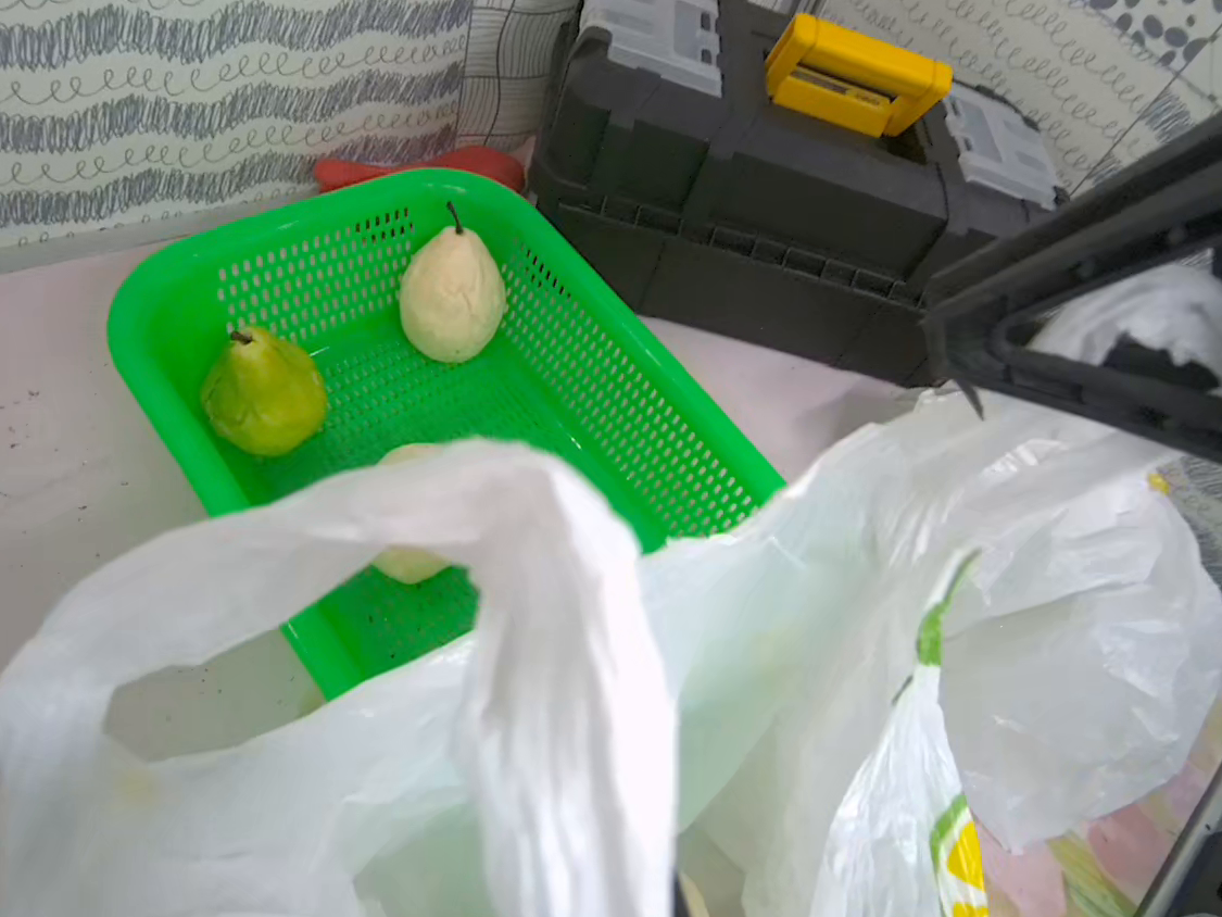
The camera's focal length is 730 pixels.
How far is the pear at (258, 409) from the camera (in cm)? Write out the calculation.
Real size ≈ 6.4 cm
Edges: (237, 447), (296, 345)
Apparent size = √((296 - 237)² + (447 - 345)²) = 118 px
Distance = focal length × real size / apparent size = 730 × 6.4 / 118 = 39.6 cm
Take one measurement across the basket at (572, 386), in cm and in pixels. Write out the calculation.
Real size ≈ 31.5 cm
Edges: (108, 324), (684, 371)
Apparent size = √((684 - 108)² + (371 - 324)²) = 578 px
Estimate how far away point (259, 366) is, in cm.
39.6
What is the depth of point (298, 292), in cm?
46.7
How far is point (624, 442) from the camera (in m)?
0.50
